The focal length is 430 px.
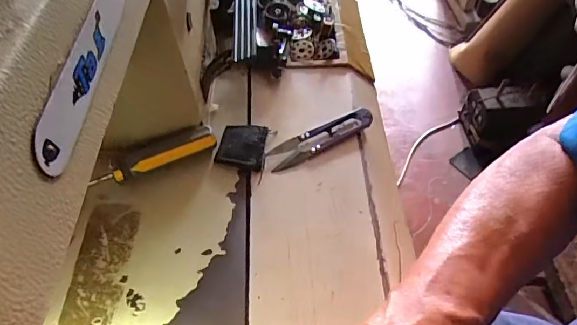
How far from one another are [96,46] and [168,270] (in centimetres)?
18.0

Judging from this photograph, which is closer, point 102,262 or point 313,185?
point 102,262

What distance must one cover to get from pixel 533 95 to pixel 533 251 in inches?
42.46

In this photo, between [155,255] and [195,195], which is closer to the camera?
[155,255]

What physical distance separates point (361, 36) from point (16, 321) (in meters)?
0.43

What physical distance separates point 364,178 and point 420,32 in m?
1.55

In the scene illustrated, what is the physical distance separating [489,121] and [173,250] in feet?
3.71

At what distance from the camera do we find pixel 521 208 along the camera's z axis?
282 millimetres

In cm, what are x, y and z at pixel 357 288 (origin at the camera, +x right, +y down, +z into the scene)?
(4.6, 8.5, 29.3)

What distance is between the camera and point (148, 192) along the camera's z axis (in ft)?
1.11

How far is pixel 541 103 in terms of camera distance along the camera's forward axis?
1194 mm

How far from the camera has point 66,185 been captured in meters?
0.14

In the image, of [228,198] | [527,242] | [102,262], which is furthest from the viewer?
[228,198]

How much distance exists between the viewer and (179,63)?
317 millimetres

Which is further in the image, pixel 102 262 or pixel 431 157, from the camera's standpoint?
pixel 431 157

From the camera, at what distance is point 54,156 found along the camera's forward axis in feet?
0.45

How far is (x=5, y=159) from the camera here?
115 millimetres

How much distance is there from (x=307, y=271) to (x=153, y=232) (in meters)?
0.12

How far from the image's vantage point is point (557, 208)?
0.925 feet

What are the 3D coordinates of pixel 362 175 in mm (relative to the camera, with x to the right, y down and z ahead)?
(60, 10, 352)

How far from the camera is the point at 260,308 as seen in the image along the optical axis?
0.933ft

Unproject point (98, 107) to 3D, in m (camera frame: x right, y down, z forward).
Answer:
(-0.075, -0.022, 0.171)

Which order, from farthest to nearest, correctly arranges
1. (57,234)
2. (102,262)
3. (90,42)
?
(102,262), (90,42), (57,234)
